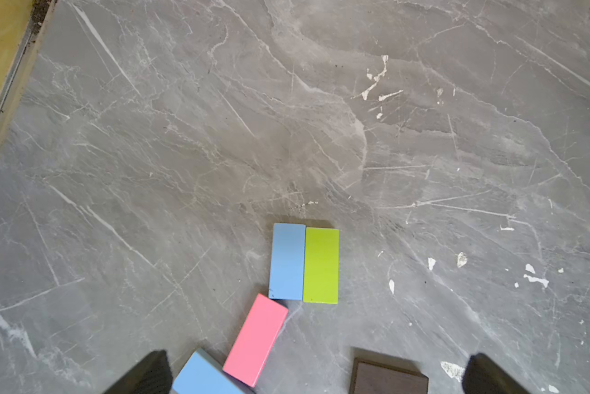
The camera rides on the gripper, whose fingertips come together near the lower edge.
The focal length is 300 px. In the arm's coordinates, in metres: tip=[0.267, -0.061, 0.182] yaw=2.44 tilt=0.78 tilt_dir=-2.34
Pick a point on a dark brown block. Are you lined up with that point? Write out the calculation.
Dark brown block: at (389, 390)
Spot straight below the gripper: (297, 324)
Offset right in the picture ≈ 0.073 m
Offset up in the picture ≈ -0.044 m
Picture right, in the arm's axes = (cos(yaw), sin(yaw)) = (cos(2.44), sin(2.44)) = (-0.764, 0.645)
Picture up, in the arm's axes = (-sin(yaw), cos(yaw)) = (-0.645, -0.764)
Move = offset right × picture right + offset up × picture up = 0.073 × (-0.764, 0.645) + (-0.044) × (-0.645, -0.764) = (-0.027, 0.081) m
New position = tip + move = (0.267, -0.061) + (-0.027, 0.081) = (0.240, 0.020) m
Length of the move = √((-0.027)² + 0.081²) = 0.085 m
Lined up (within 0.02 m)? 0.085 ≥ 0.02, so no
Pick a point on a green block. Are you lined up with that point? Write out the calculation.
Green block: at (320, 264)
Spot straight below the gripper: (297, 324)
Offset right in the picture ≈ 0.019 m
Offset up in the picture ≈ 0.047 m
Picture right, in the arm's axes = (cos(yaw), sin(yaw)) = (cos(2.44), sin(2.44)) = (-0.764, 0.645)
Picture up, in the arm's axes = (-sin(yaw), cos(yaw)) = (-0.645, -0.764)
Move = offset right × picture right + offset up × picture up = 0.019 × (-0.764, 0.645) + 0.047 × (-0.645, -0.764) = (-0.045, -0.024) m
New position = tip + move = (0.267, -0.061) + (-0.045, -0.024) = (0.222, -0.085) m
Length of the move = √((-0.045)² + (-0.024)²) = 0.051 m
Lined up (within 0.02 m)? 0.051 ≥ 0.02, so no
